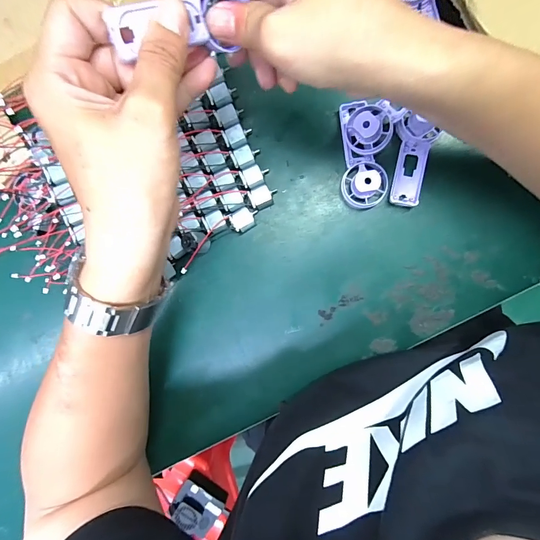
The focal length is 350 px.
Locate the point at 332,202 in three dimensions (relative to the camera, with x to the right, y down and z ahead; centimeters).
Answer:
(5.9, -6.4, 32.6)

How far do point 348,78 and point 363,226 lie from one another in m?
0.153

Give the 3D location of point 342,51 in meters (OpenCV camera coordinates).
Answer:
(0.038, -0.114, 0.181)

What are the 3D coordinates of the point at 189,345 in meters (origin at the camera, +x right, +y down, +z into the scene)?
(-0.079, 0.074, 0.341)

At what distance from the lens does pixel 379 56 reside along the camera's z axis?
18.2 centimetres

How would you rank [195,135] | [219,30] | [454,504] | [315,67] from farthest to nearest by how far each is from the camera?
[195,135]
[219,30]
[315,67]
[454,504]

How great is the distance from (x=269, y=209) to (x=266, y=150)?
0.055 metres

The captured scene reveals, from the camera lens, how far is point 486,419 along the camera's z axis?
192mm

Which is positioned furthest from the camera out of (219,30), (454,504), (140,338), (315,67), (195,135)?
(195,135)

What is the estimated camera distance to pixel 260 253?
1.103 ft

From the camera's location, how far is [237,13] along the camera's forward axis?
0.205m

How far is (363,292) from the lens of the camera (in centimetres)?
32.8

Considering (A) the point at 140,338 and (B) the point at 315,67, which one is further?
(A) the point at 140,338

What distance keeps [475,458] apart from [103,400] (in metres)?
0.229

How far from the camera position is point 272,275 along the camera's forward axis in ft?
1.110

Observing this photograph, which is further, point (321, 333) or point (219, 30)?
point (321, 333)

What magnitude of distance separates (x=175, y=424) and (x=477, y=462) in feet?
0.870

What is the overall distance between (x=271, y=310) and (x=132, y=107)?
22.1 cm

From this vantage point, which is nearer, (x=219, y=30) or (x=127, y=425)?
(x=219, y=30)

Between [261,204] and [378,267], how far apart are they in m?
0.124

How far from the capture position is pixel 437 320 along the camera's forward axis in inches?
12.80

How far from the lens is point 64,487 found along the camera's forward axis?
0.256 meters

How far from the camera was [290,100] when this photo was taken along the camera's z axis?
0.320m
